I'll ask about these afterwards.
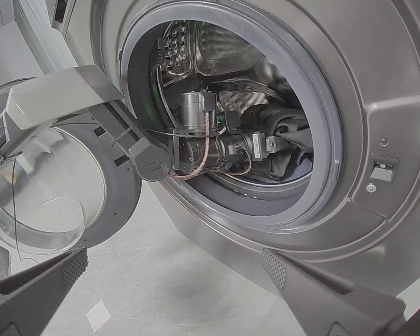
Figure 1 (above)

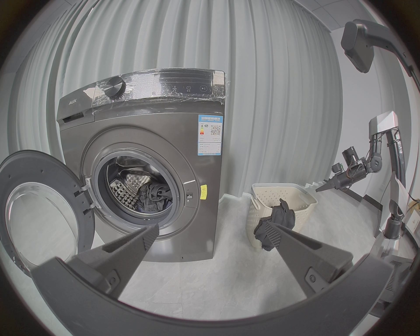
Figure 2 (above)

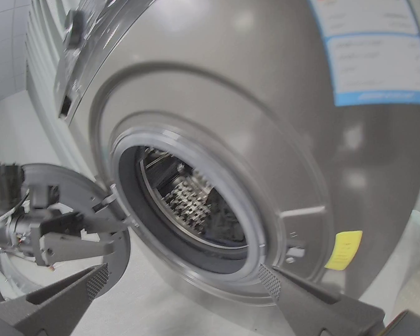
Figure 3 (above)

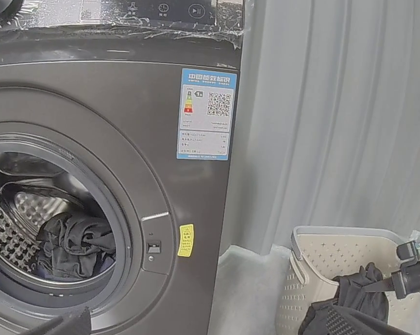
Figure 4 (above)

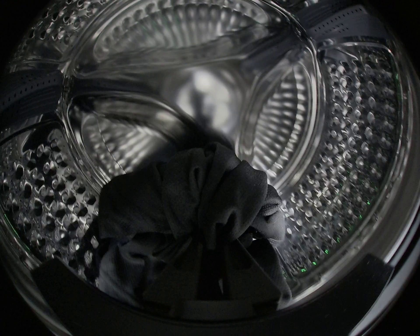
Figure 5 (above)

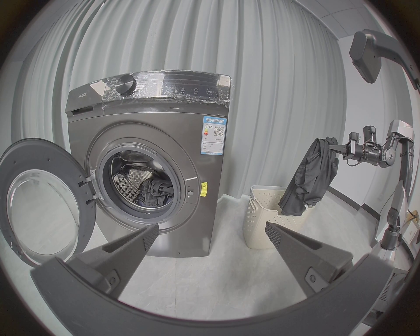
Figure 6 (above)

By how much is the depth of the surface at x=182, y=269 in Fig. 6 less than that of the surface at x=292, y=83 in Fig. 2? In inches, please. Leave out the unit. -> 12.4
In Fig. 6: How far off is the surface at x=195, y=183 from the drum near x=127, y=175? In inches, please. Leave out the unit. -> 21.4
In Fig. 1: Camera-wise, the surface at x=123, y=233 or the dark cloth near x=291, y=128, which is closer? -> dark cloth near x=291, y=128
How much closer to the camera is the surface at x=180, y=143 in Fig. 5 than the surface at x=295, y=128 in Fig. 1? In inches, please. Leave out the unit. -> 7.2
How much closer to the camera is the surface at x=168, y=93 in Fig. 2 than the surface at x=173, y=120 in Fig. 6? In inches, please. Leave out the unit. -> 2.1
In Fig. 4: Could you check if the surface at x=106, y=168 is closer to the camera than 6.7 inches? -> no
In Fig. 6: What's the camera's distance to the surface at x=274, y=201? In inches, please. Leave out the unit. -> 29.6
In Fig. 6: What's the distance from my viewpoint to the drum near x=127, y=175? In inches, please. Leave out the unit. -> 24.8
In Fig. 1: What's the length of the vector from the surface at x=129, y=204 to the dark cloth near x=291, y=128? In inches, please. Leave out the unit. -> 15.3
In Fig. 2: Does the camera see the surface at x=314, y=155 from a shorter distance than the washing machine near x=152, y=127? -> no
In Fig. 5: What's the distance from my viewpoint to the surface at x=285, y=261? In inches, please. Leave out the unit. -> 9.0
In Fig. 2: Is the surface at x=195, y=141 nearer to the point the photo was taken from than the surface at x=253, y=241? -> yes
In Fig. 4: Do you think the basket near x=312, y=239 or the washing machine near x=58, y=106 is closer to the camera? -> washing machine
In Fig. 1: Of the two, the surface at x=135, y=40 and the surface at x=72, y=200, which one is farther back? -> surface at x=72, y=200
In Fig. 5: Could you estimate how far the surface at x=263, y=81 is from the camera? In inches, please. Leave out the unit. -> 5.0
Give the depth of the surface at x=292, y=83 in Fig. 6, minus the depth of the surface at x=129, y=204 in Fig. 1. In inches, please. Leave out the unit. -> 14.1
